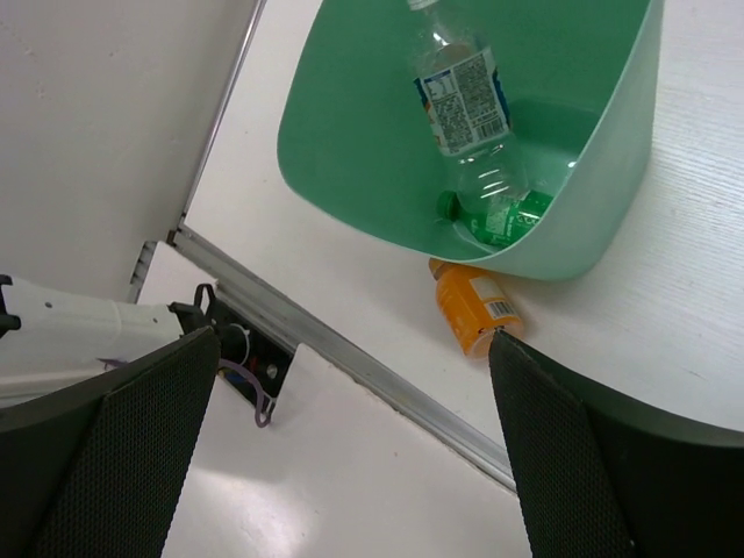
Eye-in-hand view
Is the gap between the fingertips and the white-blue label at <463, 99> smaller than 10 cm? -> no
How much lateral travel brings the tool tip in line with the green bottle at <502, 215> (cm)? Reply in plain English. -> The horizontal offset in the image from the tool tip to the green bottle at <502, 215> is 13 cm to the right.
How much space is there between your fingertips and the orange bottle at <471, 307> (cm)? Reply in plain English. -> The orange bottle at <471, 307> sits 31 cm from the gripper's fingertips.
how far in front of the tool tip is the green bottle at <502, 215>, along the approach
Report lengths in cm. Reply in plain English. -> Along where the gripper points, the separation between its tips and the green bottle at <502, 215> is 23 cm.
